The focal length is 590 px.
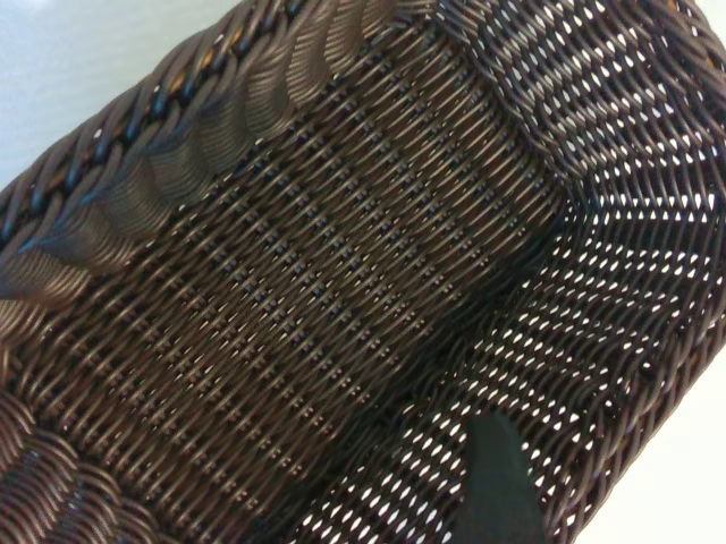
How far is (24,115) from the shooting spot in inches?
8.02

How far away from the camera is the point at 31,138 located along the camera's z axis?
0.669 feet

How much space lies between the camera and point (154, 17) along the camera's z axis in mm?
212

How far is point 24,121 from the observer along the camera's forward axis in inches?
8.02

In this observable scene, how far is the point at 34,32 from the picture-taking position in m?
0.20

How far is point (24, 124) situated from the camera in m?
0.20
